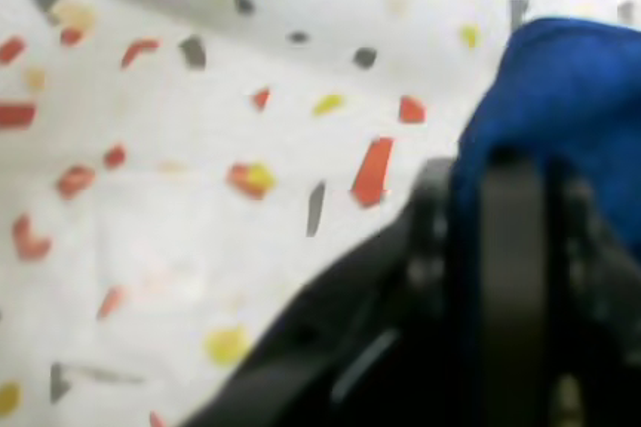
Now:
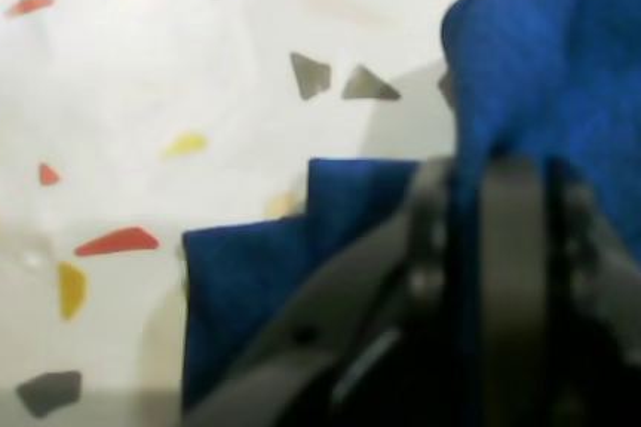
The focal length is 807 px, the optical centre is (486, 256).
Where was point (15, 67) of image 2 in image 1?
out of view
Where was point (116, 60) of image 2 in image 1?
out of view
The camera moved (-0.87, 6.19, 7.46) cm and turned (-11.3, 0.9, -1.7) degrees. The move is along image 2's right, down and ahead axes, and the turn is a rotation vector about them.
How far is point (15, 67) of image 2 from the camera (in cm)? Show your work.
Match in image 1: out of view, so can't triangulate
Estimated depth ≈ 13.8 cm
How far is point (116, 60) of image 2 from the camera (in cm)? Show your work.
Match in image 1: out of view, so can't triangulate
Estimated depth ≈ 14.0 cm
